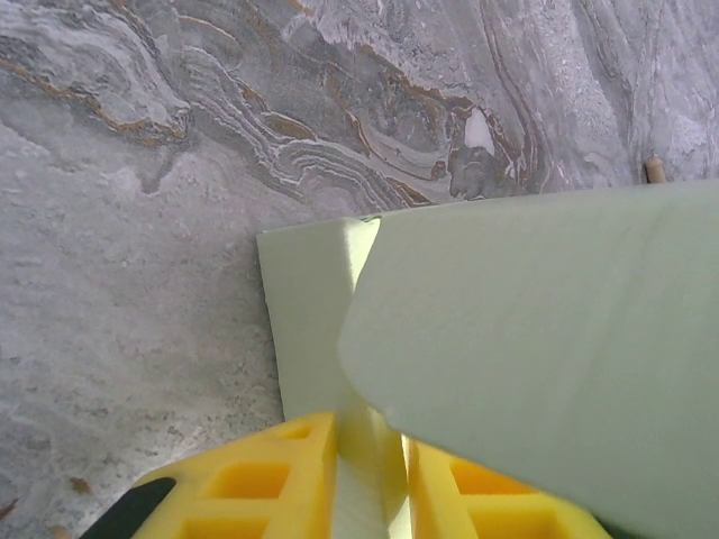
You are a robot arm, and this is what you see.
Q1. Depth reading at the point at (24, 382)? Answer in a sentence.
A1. From where the picture was taken, the point at (24, 382) is about 8.2 cm away.

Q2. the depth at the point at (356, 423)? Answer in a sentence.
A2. The camera is separated from the point at (356, 423) by 9.3 cm.

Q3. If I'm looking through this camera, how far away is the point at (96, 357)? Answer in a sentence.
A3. Relative to the camera, the point at (96, 357) sits at a depth of 9.0 cm.

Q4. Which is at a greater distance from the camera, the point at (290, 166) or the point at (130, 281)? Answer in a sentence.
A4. Seen from the camera, of the point at (290, 166) and the point at (130, 281) the further one is the point at (290, 166).

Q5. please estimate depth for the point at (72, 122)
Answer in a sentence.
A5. From the lens, the point at (72, 122) is about 8.8 cm away.

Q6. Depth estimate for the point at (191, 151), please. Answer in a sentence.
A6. The distance between the lens and the point at (191, 151) is 10.4 cm.

